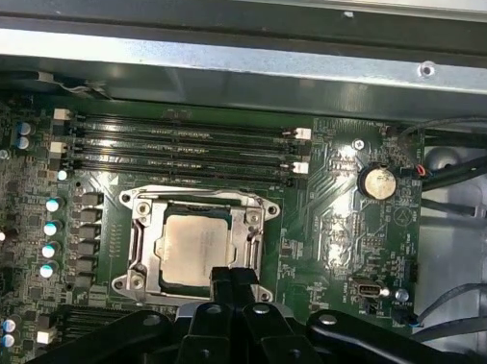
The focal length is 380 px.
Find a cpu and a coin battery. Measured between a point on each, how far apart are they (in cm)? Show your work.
Cpu: pixel (194, 250), depth ≈ 24.1 cm
Coin battery: pixel (377, 182), depth ≈ 24.4 cm
Offset in the image plane ≈ 12.5 cm
Depth offset = 24.4 - 24.1 = 0.3 cm
Total distance = √(offset in the image plane² + depth offset²) = √(12.5² + 0.3²) = 12.5 cm
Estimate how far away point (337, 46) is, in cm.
10.0
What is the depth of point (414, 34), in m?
0.099
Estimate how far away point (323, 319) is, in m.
0.109
